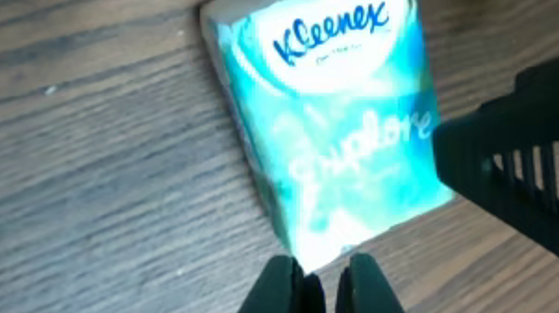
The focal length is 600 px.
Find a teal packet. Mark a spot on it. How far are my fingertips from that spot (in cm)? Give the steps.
Where the fingertips would meet: pixel (299, 286), depth ≈ 9.5 cm
Teal packet: pixel (313, 34), depth ≈ 14.1 cm
Ahead = object depth - fingertip depth = 14.1 - 9.5 = 4.6 cm
Right of the fingertips ≈ 0.3 cm
Down from the fingertips ≈ -4.3 cm
Distance = sqrt(ahead^2 + right^2 + down^2) = sqrt(4.6^2 + 0.3^2 + (-4.3)^2) = 6.3 cm
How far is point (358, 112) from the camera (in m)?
0.15
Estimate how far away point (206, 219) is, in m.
0.17
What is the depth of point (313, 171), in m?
0.15
